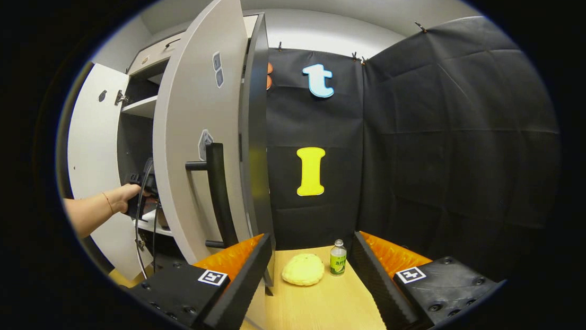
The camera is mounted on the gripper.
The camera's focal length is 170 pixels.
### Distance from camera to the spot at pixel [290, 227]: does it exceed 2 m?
No.

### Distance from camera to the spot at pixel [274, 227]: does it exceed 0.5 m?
Yes.

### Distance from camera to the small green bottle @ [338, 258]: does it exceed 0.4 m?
Yes.

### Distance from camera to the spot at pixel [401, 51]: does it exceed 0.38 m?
Yes.

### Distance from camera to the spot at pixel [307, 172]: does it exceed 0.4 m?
Yes.

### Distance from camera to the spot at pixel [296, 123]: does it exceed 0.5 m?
Yes.

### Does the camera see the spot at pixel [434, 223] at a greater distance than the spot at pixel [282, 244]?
No.

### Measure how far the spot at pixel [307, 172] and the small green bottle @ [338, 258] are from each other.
0.608 m.

